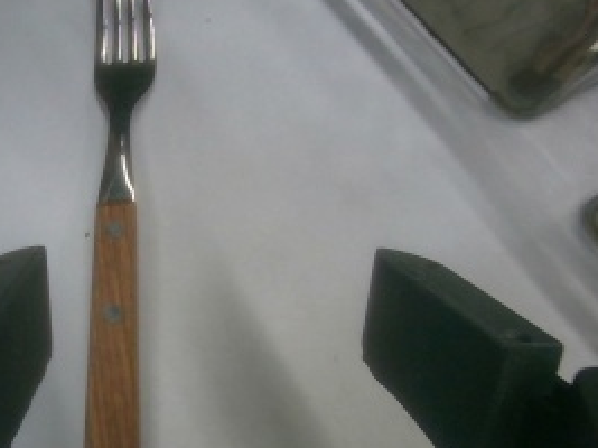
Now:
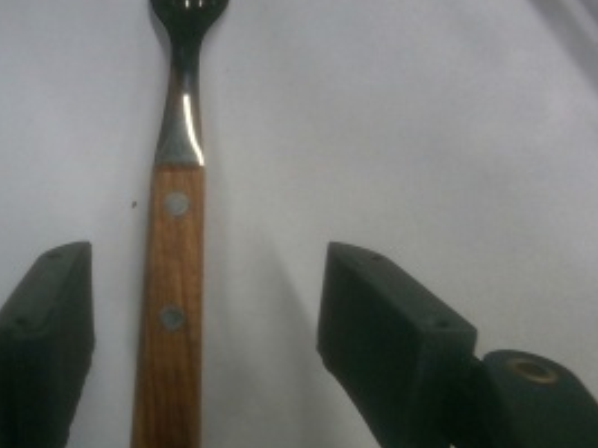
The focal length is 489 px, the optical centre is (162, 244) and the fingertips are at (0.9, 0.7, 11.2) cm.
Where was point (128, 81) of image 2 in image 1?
[79, 143]
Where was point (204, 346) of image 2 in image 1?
[141, 334]
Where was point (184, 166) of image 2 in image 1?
[119, 202]
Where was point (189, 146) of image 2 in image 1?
[123, 187]
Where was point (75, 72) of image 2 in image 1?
[38, 139]
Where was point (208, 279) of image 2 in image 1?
[144, 287]
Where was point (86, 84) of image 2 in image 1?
[47, 147]
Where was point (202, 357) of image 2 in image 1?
[139, 343]
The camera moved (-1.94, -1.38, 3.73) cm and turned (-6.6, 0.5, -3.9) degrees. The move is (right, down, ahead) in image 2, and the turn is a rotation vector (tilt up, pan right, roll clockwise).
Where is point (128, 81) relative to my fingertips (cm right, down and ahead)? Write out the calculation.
Same point in image 1: (79, 143)
Lens distortion: small
With the camera's turn undone = (79, 143) rotated by (6.6, -0.5, 3.9) degrees = (81, 77)
Disparity in x = 81 - 128 = -47 px
Pixels from centre = 81 - 162 = -81 px
Depth = (focal length * move right - pixels from centre * move ahead) / disparity = (489 * (-1.94) - (-81) * 3.73) / (-47) = (-948.66 - (-302.13)) / (-47) = -646.53 / (-47) = 13.8 cm
Right of the camera = (x - centre x) * depth / focal length = (128 - 162) * 13.8 / 489 = -1.0 cm
Down from the camera = (y - centre y) * depth / focal length = (81 - 244) * 13.8 / 489 = -4.6 cm
Offset = (right, down, depth) - fingertips = (-1.0, -4.6, 13.8) - (0.9, 0.7, 11.2) = (-1.9, -5.3, 2.6) cm
Would closing now pinch that exact spot? no
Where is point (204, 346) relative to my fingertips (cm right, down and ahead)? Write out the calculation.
Same point in image 1: (141, 334)
Lens distortion: small
With the camera's turn undone = (141, 334) rotated by (6.6, -0.5, 3.9) degrees = (133, 275)
Disparity in x = 133 - 204 = -71 px
Pixels from centre = 133 - 162 = -29 px
Depth = (focal length * move right - pixels from centre * move ahead) / disparity = (489 * (-1.94) - (-29) * 3.73) / (-71) = (-948.66 - (-108.17)) / (-71) = -840.49 / (-71) = 11.8 cm
Right of the camera = (x - centre x) * depth / focal length = (204 - 162) * 11.8 / 489 = 1.0 cm
Down from the camera = (y - centre y) * depth / focal length = (346 - 244) * 11.8 / 489 = 2.5 cm
Offset = (right, down, depth) - fingertips = (1.0, 2.5, 11.8) - (0.9, 0.7, 11.2) = (0.1, 1.8, 0.6) cm
Would closing now pinch that exact spot? no
